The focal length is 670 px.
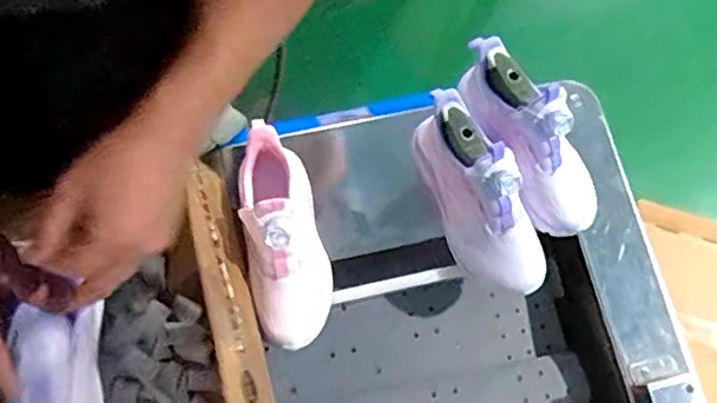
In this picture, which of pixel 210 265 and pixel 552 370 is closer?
pixel 210 265

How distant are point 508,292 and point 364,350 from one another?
0.186 m

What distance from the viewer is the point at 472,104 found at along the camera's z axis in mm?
740

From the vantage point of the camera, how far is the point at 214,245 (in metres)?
0.633

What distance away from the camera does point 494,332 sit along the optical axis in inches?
31.25

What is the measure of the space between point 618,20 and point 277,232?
202.4cm

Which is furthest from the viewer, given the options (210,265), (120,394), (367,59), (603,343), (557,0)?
(557,0)

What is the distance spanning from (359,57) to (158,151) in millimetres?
1330

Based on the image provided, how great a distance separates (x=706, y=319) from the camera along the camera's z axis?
1.450m

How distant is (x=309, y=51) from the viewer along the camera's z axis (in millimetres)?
1735

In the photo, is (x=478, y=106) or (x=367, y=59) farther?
(x=367, y=59)

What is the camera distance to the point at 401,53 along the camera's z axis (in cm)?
173.7

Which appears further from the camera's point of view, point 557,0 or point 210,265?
point 557,0

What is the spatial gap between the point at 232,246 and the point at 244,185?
64mm

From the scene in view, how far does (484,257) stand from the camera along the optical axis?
2.359 ft

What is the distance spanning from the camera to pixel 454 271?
0.754m

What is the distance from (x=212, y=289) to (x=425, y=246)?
0.271m

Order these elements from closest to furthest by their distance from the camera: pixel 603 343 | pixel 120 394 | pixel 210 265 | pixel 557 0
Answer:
pixel 210 265
pixel 120 394
pixel 603 343
pixel 557 0

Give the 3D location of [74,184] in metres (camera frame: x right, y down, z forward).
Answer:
(-0.191, -0.012, 0.453)

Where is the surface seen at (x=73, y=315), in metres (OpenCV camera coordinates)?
(-0.253, 0.101, 0.596)

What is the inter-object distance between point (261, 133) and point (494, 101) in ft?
0.828

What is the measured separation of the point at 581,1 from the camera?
7.640 feet

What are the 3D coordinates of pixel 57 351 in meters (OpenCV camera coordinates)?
(-0.259, 0.129, 0.576)
